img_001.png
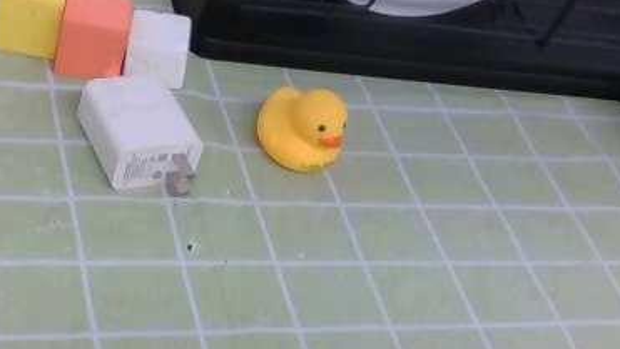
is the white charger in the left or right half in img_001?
left
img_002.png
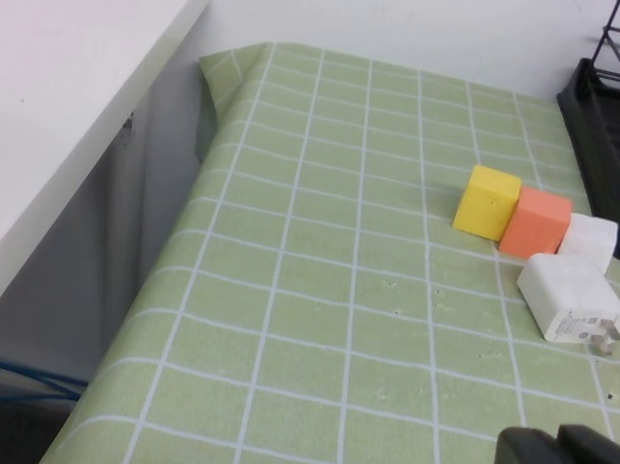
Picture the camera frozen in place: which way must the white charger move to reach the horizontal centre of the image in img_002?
left
